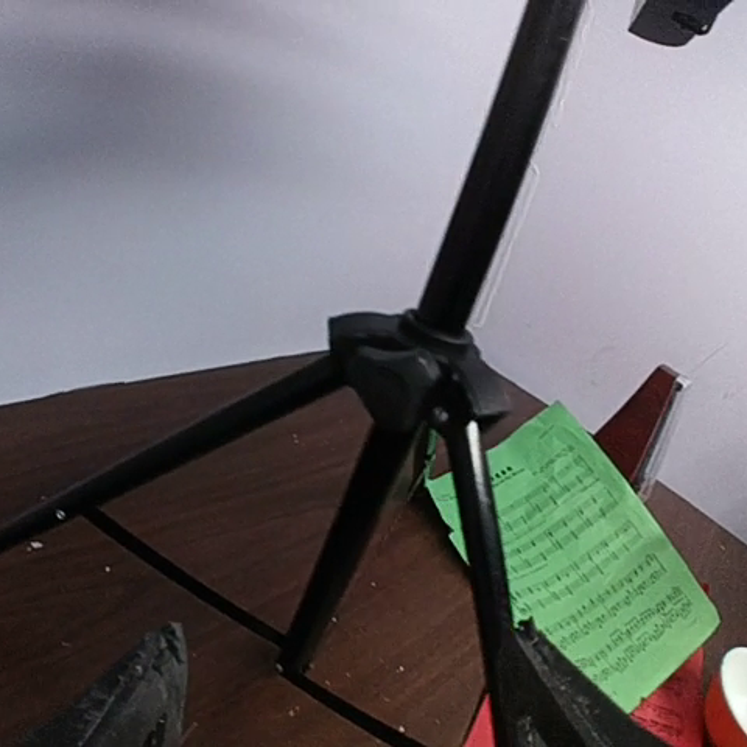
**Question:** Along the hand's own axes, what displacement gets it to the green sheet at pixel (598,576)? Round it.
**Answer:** Go 24 cm to the right, 25 cm down and 25 cm forward.

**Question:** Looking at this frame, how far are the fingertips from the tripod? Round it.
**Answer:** That's about 9 cm.

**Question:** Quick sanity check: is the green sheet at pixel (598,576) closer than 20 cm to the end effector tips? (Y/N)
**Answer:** N

